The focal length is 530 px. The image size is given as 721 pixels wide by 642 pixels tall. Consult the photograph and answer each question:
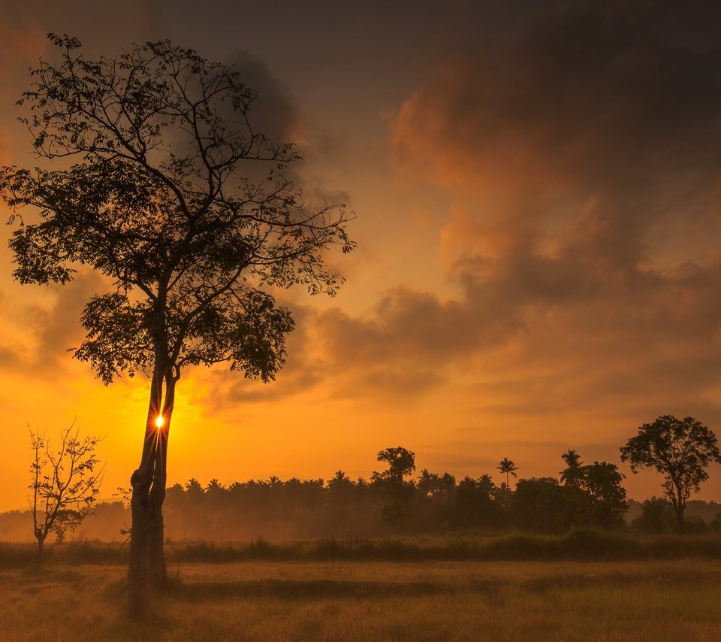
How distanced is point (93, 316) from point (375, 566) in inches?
1014

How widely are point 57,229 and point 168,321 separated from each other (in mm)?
5824

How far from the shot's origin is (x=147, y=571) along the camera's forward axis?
18656mm

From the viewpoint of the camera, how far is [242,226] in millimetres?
24375

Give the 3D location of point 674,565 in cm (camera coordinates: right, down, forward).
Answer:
(2006, 1560, 3375)

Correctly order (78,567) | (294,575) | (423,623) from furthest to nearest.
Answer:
1. (78,567)
2. (294,575)
3. (423,623)

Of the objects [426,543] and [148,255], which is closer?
[148,255]

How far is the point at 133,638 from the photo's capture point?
1569 cm

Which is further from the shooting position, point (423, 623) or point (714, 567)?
point (714, 567)

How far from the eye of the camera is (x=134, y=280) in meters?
23.2

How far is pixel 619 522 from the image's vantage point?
76188mm

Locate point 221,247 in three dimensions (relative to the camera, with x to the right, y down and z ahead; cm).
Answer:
(-639, -336, 2427)

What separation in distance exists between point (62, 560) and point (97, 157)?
34.6m

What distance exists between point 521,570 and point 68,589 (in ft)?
83.9

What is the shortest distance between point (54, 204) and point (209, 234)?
6.14m

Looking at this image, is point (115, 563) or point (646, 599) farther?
point (115, 563)

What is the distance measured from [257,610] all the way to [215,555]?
2583cm

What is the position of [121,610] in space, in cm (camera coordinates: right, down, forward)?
(-857, 1038, 1895)

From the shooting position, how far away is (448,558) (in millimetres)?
43469

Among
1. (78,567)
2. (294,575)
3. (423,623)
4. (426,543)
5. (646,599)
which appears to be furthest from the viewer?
(426,543)

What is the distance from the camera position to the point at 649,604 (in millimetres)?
19141

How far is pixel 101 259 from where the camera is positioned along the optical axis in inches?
911

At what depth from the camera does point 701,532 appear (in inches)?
2724
